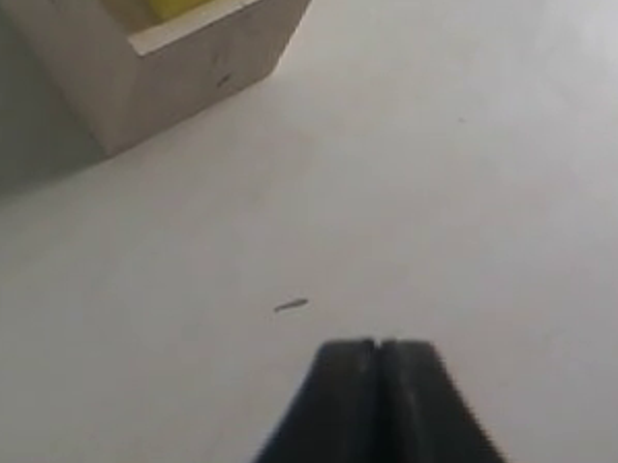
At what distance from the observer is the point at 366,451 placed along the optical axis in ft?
0.304

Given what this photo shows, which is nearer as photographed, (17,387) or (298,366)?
(17,387)

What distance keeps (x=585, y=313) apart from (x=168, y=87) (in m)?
0.193

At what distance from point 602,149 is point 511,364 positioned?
11.5 cm

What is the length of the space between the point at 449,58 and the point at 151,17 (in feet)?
0.550

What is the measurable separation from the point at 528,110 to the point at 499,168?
35 millimetres

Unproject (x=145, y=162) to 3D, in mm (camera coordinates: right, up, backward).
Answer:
(-61, 26, -386)

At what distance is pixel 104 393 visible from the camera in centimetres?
35.3

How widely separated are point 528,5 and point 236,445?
0.245 metres

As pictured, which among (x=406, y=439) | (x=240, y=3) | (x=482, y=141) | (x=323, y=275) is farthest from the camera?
(x=482, y=141)

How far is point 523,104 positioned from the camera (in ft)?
1.461

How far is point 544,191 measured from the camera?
432mm

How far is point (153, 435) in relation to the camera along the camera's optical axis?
353mm

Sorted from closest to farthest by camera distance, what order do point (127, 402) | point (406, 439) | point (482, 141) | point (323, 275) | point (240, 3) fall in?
point (406, 439) < point (240, 3) < point (127, 402) < point (323, 275) < point (482, 141)

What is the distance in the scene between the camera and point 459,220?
415 mm

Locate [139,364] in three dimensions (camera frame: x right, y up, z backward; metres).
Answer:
(-0.058, -0.045, -0.359)

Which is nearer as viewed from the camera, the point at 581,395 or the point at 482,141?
the point at 581,395

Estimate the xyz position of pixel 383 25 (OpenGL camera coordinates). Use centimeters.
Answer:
(3.2, 9.0, -43.9)

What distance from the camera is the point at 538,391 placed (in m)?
0.398

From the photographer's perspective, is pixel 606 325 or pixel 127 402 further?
pixel 606 325

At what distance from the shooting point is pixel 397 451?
9.3 centimetres

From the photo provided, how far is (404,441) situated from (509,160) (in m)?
0.351

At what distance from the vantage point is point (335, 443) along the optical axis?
93 millimetres
